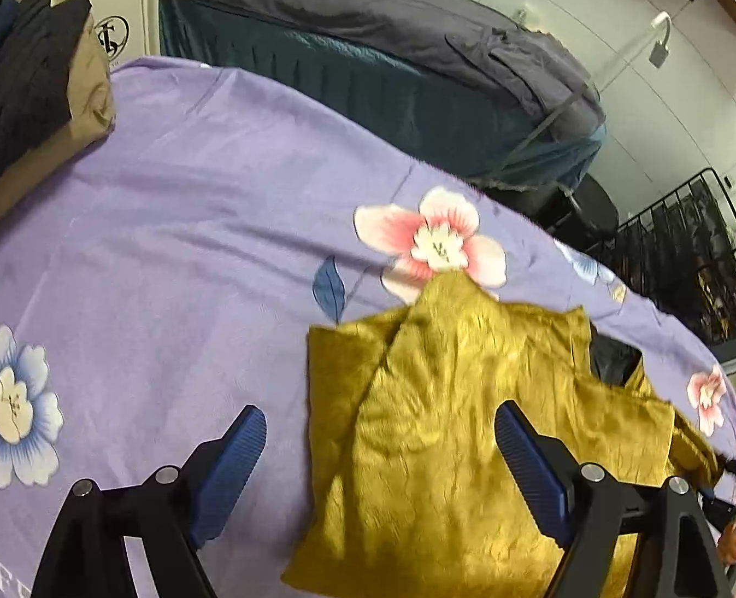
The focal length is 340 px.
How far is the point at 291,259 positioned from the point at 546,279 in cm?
28.4

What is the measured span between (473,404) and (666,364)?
1.484 feet

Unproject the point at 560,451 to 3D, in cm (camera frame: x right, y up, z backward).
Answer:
(5.3, -4.2, -7.5)

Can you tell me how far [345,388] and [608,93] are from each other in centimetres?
141.3

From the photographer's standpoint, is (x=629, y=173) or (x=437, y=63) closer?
(x=437, y=63)

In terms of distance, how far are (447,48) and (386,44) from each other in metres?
0.143

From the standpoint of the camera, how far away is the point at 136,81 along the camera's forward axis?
0.288 meters

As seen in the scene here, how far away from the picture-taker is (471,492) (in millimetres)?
162

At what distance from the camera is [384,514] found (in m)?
0.139

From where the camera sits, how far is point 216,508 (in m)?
0.068

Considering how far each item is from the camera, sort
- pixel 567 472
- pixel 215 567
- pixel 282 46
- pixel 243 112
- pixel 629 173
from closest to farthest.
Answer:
pixel 567 472 < pixel 215 567 < pixel 243 112 < pixel 282 46 < pixel 629 173

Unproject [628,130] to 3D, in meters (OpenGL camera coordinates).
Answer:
(1.011, 0.683, -0.896)

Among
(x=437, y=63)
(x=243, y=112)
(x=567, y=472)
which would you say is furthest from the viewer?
(x=437, y=63)

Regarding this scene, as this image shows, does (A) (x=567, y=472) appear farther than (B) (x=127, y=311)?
No

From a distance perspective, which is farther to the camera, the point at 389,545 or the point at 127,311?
the point at 127,311

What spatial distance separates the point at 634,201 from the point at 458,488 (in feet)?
5.004

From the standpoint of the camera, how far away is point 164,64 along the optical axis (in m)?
0.307

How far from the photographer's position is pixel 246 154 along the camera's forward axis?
0.290 metres

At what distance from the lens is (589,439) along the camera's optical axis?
0.675 ft

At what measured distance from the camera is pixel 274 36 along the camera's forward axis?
2.257ft

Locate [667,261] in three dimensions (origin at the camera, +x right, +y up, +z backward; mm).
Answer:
(983, 141, -773)

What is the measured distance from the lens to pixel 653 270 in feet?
2.709

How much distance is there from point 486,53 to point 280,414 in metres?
0.722
